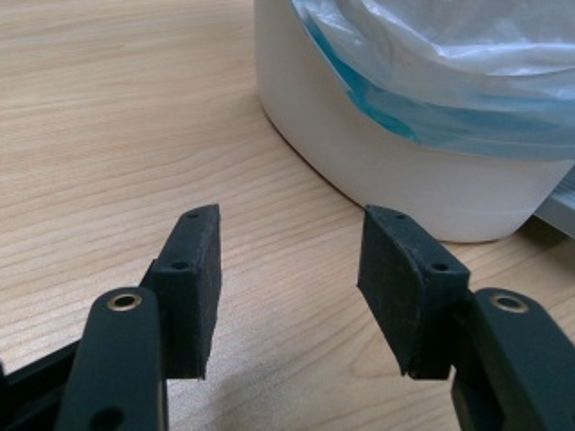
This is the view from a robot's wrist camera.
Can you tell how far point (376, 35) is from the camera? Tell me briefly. In camera coordinates, point (376, 35) has a depth of 11 cm.
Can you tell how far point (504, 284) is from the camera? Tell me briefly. In camera coordinates, point (504, 284) has a depth of 16 cm.
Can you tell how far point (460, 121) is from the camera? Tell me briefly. In camera coordinates, point (460, 121) has a depth of 12 cm.
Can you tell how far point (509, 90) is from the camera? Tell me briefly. In camera coordinates, point (509, 90) has a depth of 10 cm.
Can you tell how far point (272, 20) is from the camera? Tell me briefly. In camera coordinates, point (272, 20) has a depth of 18 cm.
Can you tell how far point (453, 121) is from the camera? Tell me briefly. In camera coordinates, point (453, 121) has a depth of 12 cm.
